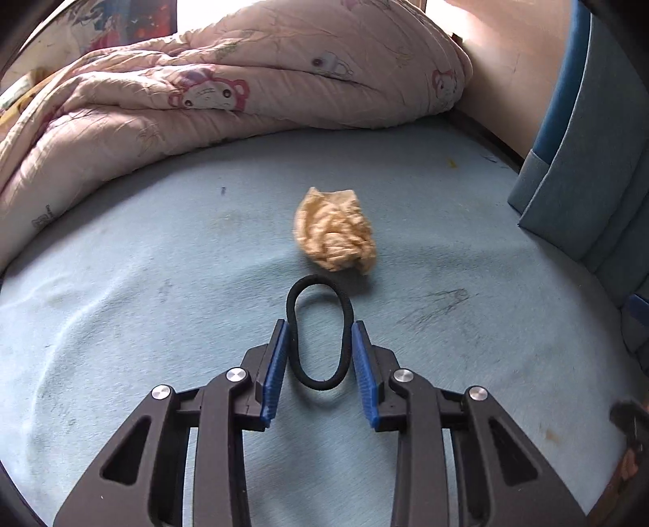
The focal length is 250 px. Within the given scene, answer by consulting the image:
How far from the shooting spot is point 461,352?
0.125 meters

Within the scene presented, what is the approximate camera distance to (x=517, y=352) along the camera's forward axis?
0.122m

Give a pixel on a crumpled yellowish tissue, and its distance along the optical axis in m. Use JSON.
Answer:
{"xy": [335, 229], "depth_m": 0.148}

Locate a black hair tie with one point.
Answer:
(319, 333)

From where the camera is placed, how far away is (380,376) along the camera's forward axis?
0.258 feet

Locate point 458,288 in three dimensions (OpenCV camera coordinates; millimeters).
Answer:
(95, 13, 154)

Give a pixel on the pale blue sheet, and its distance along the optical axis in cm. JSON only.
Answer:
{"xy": [162, 284], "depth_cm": 14.7}

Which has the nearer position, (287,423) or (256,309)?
(287,423)

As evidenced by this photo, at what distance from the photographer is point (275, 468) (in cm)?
8.7

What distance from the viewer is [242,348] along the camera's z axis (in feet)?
0.409

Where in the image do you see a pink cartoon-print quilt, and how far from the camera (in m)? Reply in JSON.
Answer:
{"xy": [203, 93], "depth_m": 0.220}

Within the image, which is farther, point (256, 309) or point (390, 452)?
point (256, 309)

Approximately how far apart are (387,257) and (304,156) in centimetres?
16.3

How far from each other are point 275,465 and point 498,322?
0.160 meters

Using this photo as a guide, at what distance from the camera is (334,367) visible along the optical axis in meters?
0.121

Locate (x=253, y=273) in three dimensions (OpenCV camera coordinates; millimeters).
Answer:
(-44, 2, 157)

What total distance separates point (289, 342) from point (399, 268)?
0.293 ft

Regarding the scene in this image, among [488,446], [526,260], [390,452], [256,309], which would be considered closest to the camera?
[488,446]

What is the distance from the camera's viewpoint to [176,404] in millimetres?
63

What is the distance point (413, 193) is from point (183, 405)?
0.786 feet

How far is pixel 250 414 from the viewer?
0.064 metres
